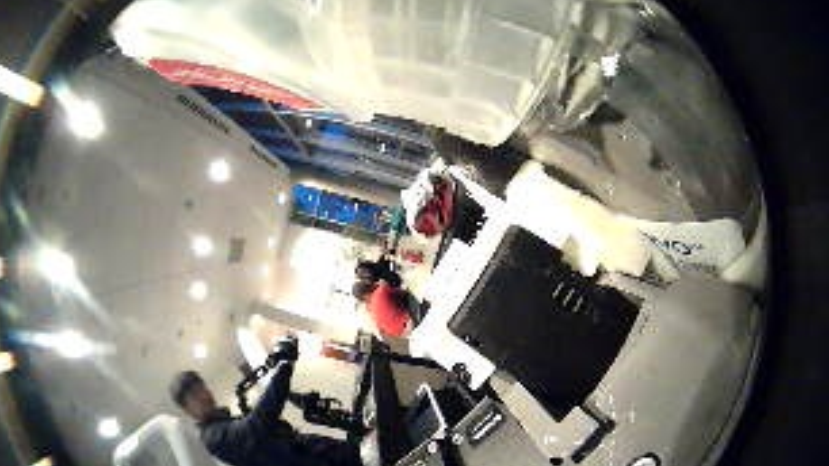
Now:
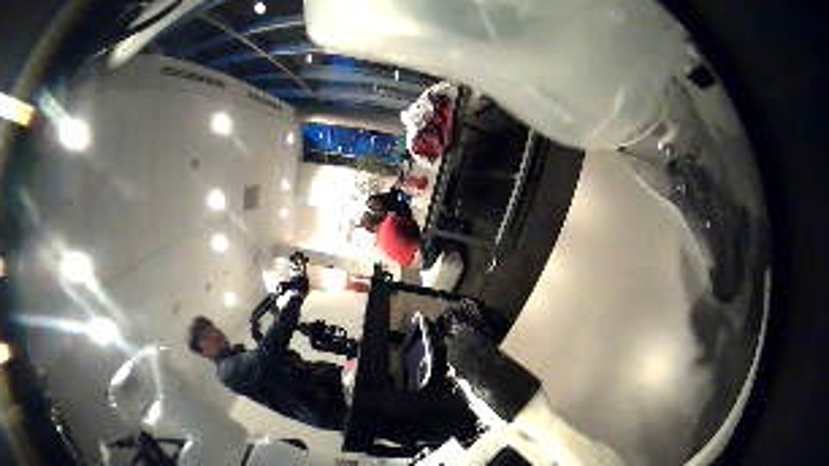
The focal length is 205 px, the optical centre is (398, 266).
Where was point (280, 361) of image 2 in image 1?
[273, 433]
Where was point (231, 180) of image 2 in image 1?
[220, 228]
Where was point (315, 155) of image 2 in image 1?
[302, 217]
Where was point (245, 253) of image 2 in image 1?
[222, 305]
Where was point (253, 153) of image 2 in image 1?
[245, 205]
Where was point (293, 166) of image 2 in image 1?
[281, 225]
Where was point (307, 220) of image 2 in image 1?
[287, 281]
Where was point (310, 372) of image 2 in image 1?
[307, 446]
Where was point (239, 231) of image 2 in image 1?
[220, 282]
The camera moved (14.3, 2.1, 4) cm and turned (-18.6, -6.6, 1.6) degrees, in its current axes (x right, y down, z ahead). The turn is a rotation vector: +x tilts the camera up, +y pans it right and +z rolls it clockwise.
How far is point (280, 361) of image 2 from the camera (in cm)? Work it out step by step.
Match in image 1: (273, 433)
Lens distortion: too large to triangulate
Depth by eye ~ 82.4 cm
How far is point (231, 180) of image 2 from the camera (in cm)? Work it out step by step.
Match in image 1: (220, 228)
Lens distortion: too large to triangulate
Depth by eye ~ 329.3 cm
